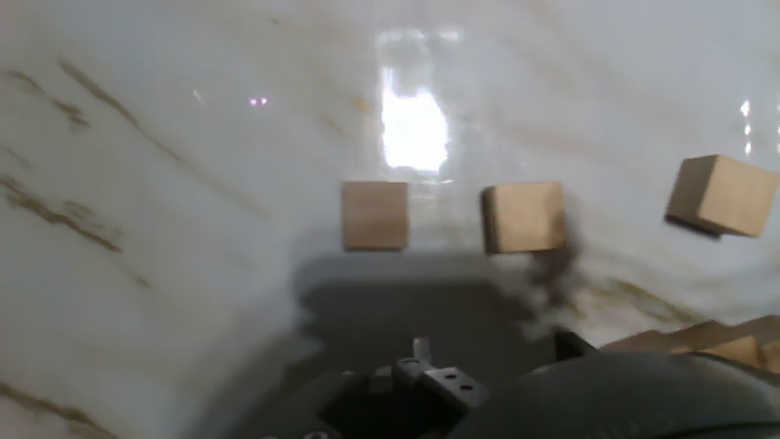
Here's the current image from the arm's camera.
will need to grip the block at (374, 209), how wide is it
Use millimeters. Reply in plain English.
Looks like 28 mm.
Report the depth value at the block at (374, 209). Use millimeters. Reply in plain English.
That's 239 mm.
